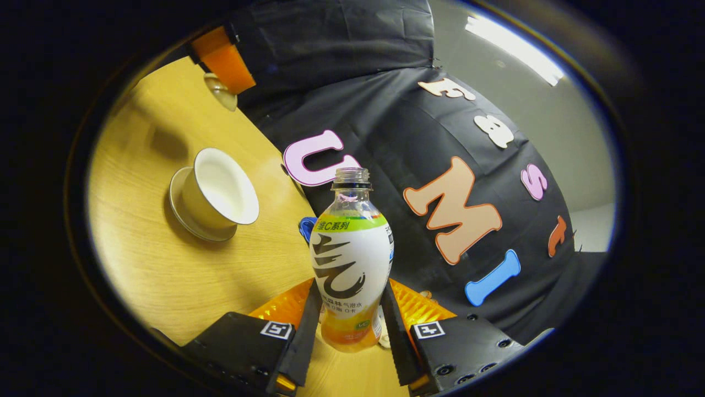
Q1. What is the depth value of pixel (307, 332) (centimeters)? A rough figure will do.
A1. The distance between the lens and pixel (307, 332) is 7 centimeters.

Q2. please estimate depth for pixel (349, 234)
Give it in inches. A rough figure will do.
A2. Along the camera's viewing axis, pixel (349, 234) is 4 inches out.

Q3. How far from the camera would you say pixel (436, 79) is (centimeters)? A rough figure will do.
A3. Pixel (436, 79) appears at a camera distance of 74 centimeters.

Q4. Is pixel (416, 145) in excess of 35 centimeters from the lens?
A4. Yes.

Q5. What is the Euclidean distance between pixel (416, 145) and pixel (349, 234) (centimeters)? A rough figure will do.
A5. Pixel (349, 234) lies at a distance from pixel (416, 145) of about 68 centimeters.

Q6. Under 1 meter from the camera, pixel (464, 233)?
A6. Yes.

